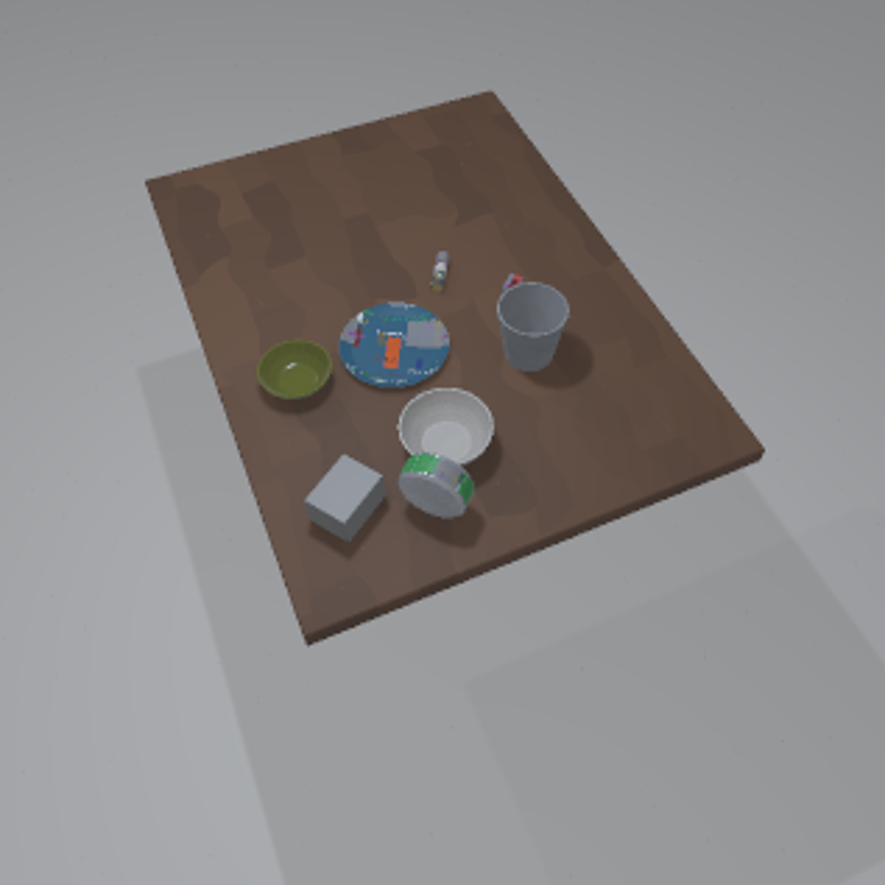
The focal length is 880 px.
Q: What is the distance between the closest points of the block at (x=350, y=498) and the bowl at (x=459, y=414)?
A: 4.6 cm
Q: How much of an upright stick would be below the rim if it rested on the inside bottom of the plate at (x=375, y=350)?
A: 0.9 cm
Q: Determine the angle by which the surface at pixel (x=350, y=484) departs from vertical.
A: 89°
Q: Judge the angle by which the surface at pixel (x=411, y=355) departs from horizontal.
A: 0°
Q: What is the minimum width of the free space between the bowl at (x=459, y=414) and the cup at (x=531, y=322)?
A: 8.6 cm
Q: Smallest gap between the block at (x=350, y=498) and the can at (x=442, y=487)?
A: 1.8 cm
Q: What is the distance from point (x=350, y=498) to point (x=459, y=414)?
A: 19.1 cm
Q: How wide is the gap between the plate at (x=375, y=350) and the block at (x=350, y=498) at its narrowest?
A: 13.0 cm
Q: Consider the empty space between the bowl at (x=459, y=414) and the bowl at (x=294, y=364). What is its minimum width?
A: 11.4 cm
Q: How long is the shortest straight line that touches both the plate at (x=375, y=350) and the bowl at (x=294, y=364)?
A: 2.0 cm
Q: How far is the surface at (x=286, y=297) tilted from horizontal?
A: 0°
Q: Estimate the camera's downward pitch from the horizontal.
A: 56°
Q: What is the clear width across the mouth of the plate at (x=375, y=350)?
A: 14.4 cm
